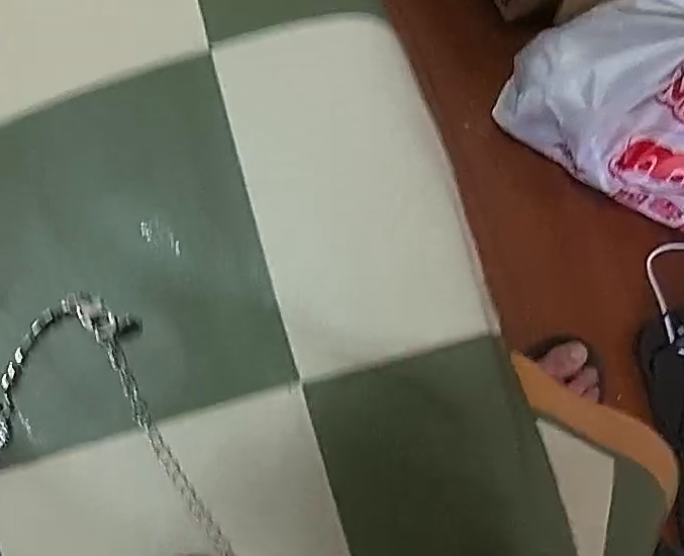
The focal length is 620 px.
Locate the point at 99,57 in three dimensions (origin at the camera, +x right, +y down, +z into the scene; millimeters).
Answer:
(-58, -56, 138)

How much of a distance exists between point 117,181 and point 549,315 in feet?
1.732

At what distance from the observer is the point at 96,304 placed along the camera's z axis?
0.126 meters

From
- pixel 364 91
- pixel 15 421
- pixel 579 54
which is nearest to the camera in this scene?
pixel 15 421

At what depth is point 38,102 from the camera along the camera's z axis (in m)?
0.134

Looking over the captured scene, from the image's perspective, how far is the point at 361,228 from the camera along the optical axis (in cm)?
13.3

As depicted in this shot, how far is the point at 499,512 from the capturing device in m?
0.123

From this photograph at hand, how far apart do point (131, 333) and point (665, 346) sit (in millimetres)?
585

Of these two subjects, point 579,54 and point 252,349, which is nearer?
point 252,349

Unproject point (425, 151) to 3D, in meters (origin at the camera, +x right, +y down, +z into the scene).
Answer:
(0.019, -0.029, 0.139)

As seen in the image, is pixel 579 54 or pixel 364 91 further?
pixel 579 54

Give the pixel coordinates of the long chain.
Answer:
[120,474]

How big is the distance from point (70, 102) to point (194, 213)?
4.4cm

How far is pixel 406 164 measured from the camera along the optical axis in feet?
0.449

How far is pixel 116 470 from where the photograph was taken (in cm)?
11.9

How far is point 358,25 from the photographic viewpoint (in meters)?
0.144

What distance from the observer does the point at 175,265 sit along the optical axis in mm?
129

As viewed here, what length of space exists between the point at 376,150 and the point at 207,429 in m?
0.070
